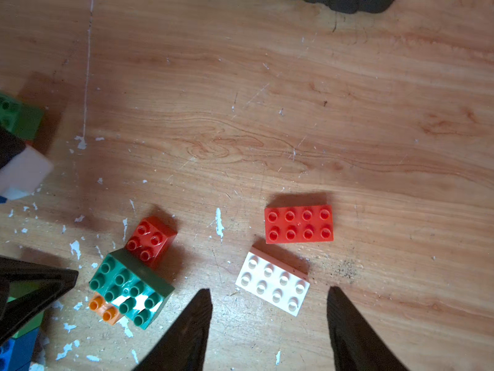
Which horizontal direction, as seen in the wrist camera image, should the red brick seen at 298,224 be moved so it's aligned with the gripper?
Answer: left
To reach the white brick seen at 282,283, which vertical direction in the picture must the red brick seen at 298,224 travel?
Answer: down
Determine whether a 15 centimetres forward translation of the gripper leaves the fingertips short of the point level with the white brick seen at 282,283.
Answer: No.
